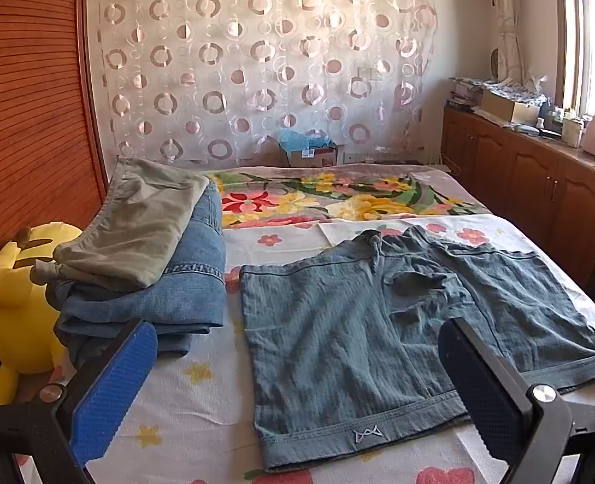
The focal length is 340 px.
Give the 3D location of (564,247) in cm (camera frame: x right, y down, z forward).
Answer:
(121.6, 3.8, 117.6)

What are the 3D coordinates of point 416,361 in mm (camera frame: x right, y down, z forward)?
(111, 112, 286)

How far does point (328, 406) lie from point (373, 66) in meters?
2.091

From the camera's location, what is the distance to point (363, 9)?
169.0 cm

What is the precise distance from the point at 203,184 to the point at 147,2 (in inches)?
78.01

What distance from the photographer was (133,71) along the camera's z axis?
1.757m

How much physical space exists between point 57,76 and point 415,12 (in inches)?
79.81

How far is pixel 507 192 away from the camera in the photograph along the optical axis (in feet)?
5.082

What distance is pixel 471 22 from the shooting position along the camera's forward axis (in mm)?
1728

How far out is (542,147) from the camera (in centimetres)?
124.9

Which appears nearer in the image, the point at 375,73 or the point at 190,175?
the point at 190,175

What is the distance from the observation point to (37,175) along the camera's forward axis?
2.406 ft

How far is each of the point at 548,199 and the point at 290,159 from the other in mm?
1424

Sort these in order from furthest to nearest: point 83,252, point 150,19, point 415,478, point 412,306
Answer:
point 150,19 → point 412,306 → point 83,252 → point 415,478

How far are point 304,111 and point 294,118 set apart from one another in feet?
0.245

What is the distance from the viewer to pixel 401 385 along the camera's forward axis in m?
0.264

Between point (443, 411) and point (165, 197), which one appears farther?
point (165, 197)

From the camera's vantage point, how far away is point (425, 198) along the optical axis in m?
1.245

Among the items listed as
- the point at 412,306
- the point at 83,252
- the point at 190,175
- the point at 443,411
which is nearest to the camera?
the point at 443,411

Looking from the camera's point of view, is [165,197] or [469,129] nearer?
[165,197]

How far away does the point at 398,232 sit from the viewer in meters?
0.503

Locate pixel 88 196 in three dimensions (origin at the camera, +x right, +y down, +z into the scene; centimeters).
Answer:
(-76.3, -16.1, 105.2)

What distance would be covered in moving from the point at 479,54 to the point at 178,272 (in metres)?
2.483
